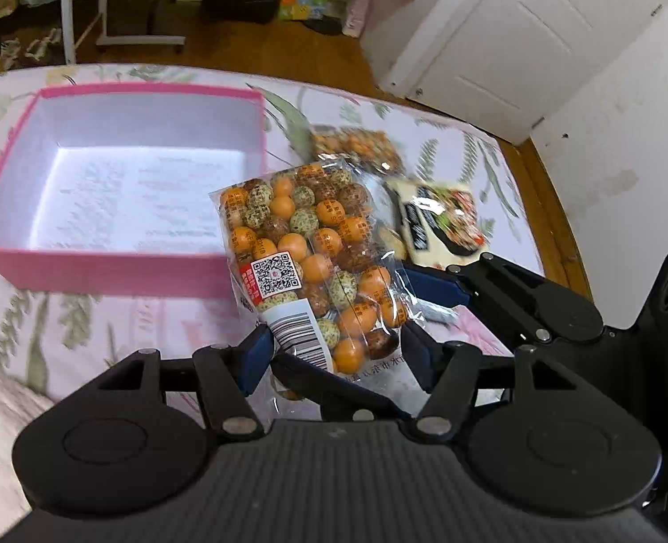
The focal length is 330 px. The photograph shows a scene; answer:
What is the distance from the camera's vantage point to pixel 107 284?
0.852 feet

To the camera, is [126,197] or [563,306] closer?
[563,306]

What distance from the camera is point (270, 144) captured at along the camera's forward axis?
1.436 feet

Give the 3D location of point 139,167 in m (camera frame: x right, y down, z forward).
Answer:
(-0.246, -0.127, 0.352)

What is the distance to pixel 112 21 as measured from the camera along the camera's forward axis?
2.646ft

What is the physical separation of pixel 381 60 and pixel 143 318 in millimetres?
1502

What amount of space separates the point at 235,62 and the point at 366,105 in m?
0.863

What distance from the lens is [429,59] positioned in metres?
1.181

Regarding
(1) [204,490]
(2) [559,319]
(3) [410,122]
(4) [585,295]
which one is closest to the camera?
(1) [204,490]

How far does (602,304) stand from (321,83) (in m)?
1.686

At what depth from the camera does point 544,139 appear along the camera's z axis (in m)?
1.530

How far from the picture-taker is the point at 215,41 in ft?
3.579

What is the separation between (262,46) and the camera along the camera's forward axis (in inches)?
46.58

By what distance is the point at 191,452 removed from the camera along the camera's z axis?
5.2 centimetres

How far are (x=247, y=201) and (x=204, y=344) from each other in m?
0.192

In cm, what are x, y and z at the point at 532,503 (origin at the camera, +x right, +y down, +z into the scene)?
(3.2, 3.8, 3.7)

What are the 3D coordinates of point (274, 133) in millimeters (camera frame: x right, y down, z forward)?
(-87, -200, 447)

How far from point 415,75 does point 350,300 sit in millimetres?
1462

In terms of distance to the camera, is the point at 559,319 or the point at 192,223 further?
the point at 192,223

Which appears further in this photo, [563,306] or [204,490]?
[563,306]

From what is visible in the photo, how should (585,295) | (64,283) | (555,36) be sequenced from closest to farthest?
1. (64,283)
2. (555,36)
3. (585,295)

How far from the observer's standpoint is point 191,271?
25.7cm

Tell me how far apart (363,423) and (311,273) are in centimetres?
10.4
